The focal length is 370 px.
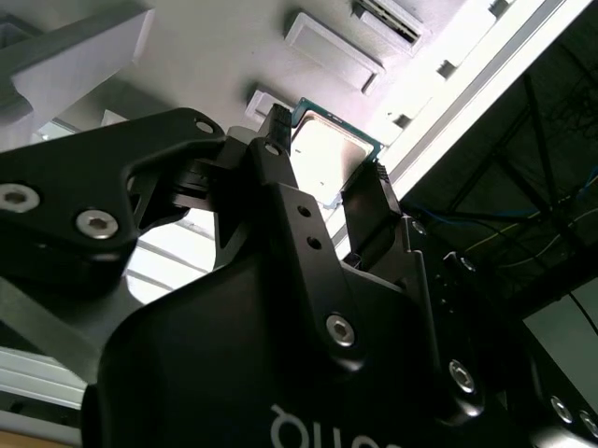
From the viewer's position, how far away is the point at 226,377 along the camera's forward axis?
2.29 inches

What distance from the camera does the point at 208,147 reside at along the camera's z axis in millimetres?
104

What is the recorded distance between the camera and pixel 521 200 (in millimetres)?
1258

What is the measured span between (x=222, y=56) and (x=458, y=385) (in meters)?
0.21

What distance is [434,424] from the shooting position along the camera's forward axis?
0.07m

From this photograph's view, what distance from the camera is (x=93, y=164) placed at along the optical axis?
7.5cm

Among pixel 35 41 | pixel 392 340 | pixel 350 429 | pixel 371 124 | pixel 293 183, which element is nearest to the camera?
pixel 350 429

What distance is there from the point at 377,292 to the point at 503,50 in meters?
0.20

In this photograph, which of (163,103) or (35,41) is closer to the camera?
(35,41)

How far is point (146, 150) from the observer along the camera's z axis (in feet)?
0.28

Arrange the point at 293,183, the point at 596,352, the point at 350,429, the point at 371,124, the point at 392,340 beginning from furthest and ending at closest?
the point at 596,352 → the point at 371,124 → the point at 293,183 → the point at 392,340 → the point at 350,429

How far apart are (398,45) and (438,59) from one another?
46 millimetres

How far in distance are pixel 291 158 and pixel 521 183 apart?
1083mm

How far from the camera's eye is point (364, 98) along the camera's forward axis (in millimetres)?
229

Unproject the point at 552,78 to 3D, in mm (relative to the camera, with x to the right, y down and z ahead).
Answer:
(728, -410, 1041)

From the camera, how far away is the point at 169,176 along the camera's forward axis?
0.10 metres

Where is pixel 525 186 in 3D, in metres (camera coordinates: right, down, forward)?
(0.631, -0.101, 1.014)

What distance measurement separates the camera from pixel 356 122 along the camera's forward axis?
0.785ft

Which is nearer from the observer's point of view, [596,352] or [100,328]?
[100,328]

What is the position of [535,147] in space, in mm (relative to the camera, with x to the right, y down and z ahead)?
(744, -233, 1141)

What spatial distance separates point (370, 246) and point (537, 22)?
18.2cm

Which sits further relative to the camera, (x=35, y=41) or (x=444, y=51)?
(x=444, y=51)

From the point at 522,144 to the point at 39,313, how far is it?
133.3 centimetres
